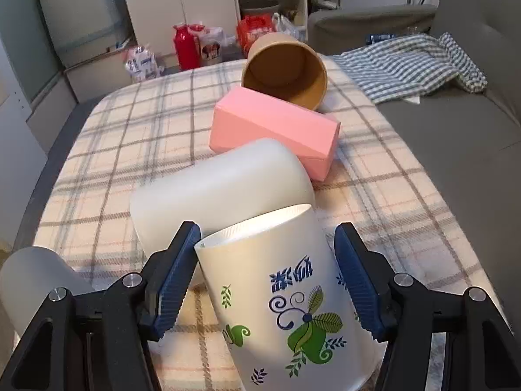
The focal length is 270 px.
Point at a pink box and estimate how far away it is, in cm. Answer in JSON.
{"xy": [277, 131], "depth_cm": 20.1}
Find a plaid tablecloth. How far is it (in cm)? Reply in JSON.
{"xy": [137, 140], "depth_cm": 29.9}
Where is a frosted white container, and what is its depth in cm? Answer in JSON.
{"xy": [224, 192], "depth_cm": 14.3}
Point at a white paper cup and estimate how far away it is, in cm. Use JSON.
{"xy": [286, 311], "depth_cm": 8.1}
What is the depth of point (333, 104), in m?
0.31
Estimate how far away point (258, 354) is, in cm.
7.9
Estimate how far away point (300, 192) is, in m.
0.15
